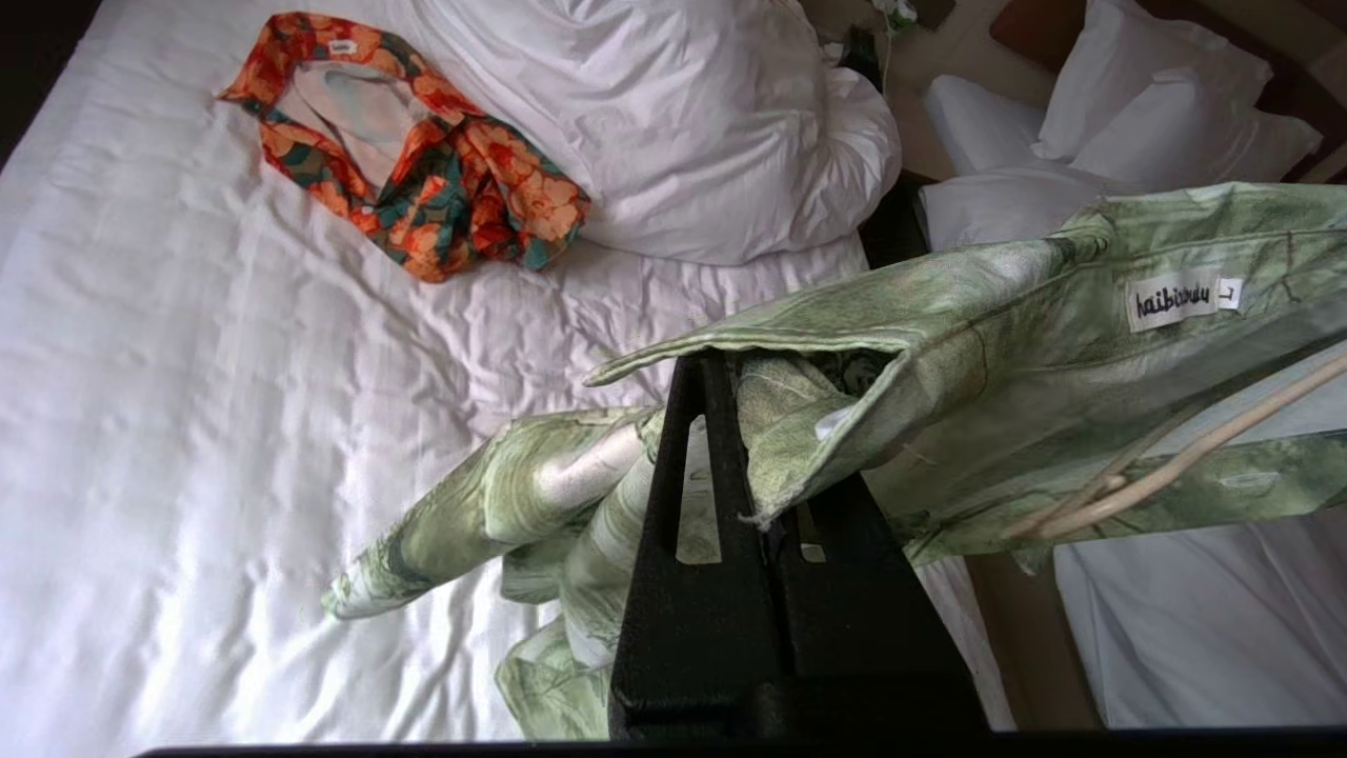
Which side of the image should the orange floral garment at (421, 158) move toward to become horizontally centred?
Right.
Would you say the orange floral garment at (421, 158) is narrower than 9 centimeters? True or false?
False.
